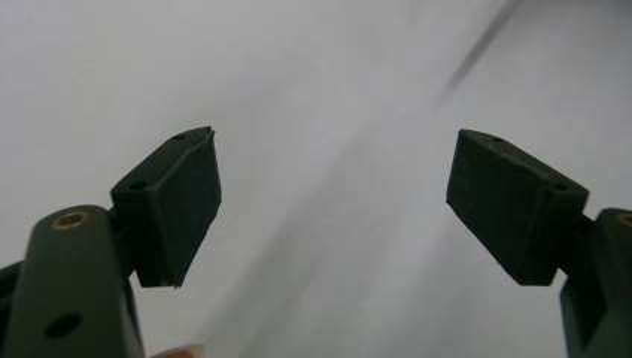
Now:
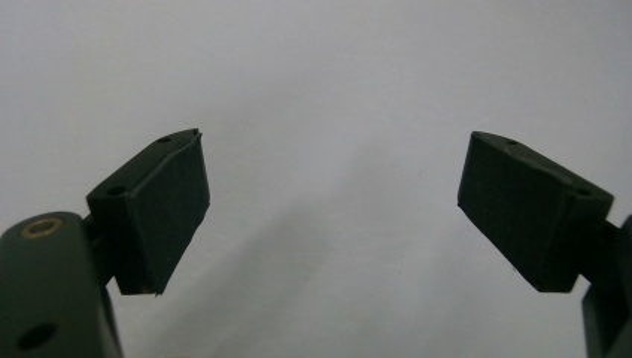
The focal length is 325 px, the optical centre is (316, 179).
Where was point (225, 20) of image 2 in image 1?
[150, 83]
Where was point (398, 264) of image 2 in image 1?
[357, 335]
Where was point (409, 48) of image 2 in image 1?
[348, 78]
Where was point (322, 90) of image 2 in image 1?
[260, 148]
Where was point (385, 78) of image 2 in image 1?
[325, 120]
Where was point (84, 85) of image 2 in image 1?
[12, 191]
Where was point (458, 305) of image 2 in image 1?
out of view
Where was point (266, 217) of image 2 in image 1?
[217, 307]
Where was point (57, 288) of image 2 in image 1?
on the gripper
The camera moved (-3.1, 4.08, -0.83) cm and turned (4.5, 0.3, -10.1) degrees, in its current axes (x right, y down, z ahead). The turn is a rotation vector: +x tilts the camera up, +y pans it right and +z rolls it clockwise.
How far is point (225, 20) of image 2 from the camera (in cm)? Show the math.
Same point in image 1: (150, 83)
Lens distortion: small
With the camera's turn undone = (150, 83) rotated by (-4.5, -0.3, 10.1) degrees = (169, 83)
Shift in y = 83 - 20 = 63 px
Pixels from centre = 83 - 179 = -96 px
Depth = (focal length × move down - pixels from centre × move ahead) / shift = (325 × 4.08 - (-96) × (-0.83)) / 63 = (1326 - 79.68) / 63 = 1246.32 / 63 = 19.8 cm
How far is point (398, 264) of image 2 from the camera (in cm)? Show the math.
Same point in image 1: (357, 335)
Lens distortion: small
With the camera's turn undone = (357, 335) rotated by (-4.5, -0.3, 10.1) degrees = (326, 372)
Shift in y = 372 - 264 = 108 px
Pixels from centre = 372 - 179 = 193 px
Depth = (focal length × move down - pixels from centre × move ahead) / shift = (325 × 4.08 - 193 × (-0.83)) / 108 = (1326 - (-160.19)) / 108 = 1486.19 / 108 = 13.8 cm
